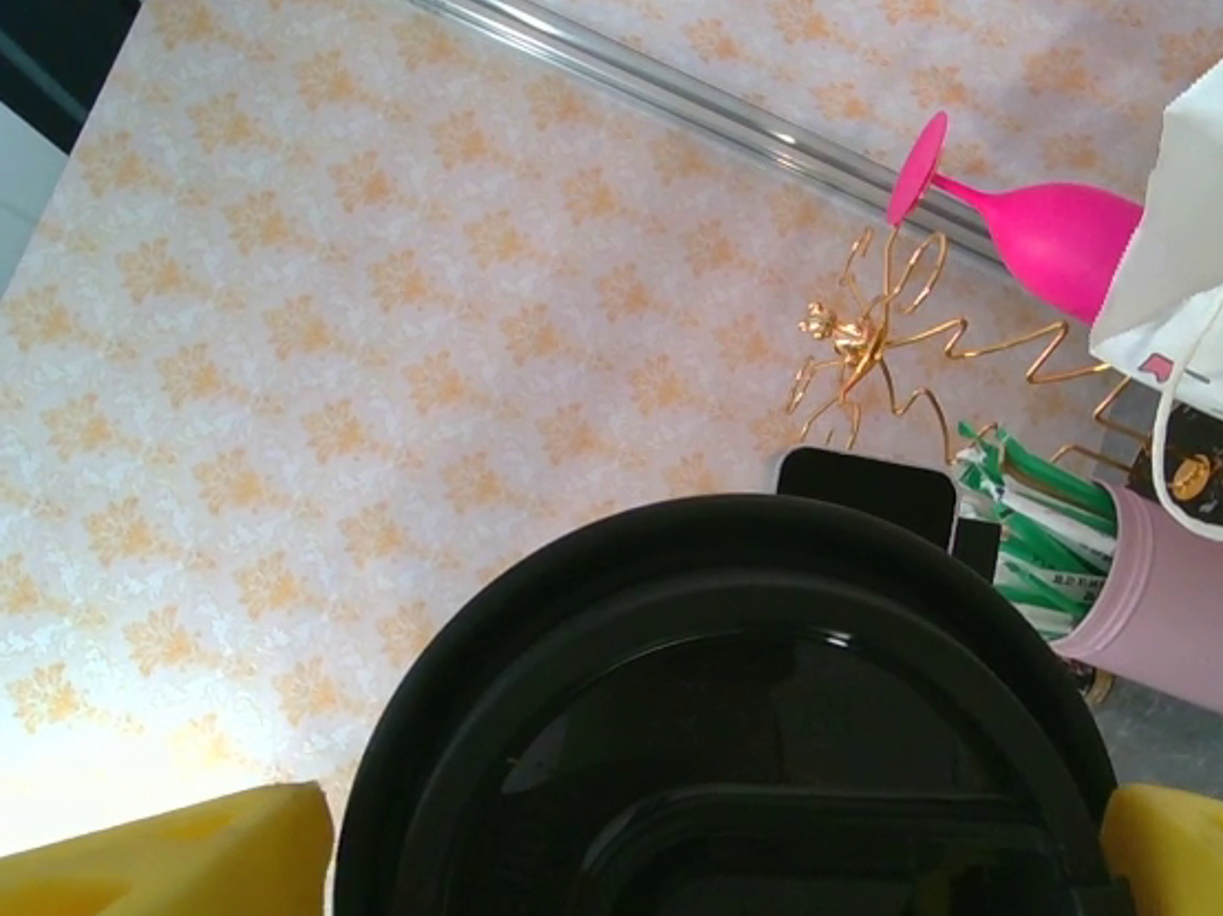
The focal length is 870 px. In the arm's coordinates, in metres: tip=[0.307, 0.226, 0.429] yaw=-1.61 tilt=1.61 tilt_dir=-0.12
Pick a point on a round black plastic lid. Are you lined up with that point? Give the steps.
Round black plastic lid: pixel (753, 842)
Spot straight below the gripper: (718, 824)
Gap right in the picture ≈ 0.006 m
Gap up in the picture ≈ -0.009 m
Picture right, in the arm's axes = (cos(yaw), sin(yaw)) = (cos(-1.61), sin(-1.61)) = (-0.039, -0.999)
Picture up, in the arm's axes = (-sin(yaw), cos(yaw)) = (0.999, -0.039)
Move = gap right × picture right + gap up × picture up = 0.006 × (-0.039, -0.999) + (-0.009) × (0.999, -0.039) = (-0.009, -0.006) m
Goal = tip + move = (0.307, 0.226) + (-0.009, -0.006) = (0.298, 0.220) m
Distance to move = √((-0.009)² + (-0.006)²) = 0.011 m
Lined up (within 0.02 m)? 0.011 < 0.02, so yes
